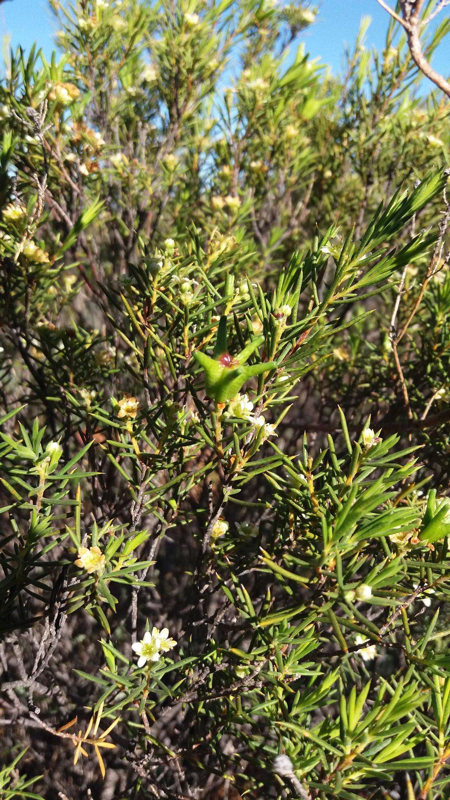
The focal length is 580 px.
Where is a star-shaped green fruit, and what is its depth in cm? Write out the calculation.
Position in the image: (229, 366)
Endpoints: (209, 396), (257, 336)
Apparent size = √((257 - 209)² + (396 - 336)²) = 77 px
True size ≈ 1.9 cm
Distance from the camera = focal length × true size / apparent size = 580 × 1.9 / 77 = 14.3 cm
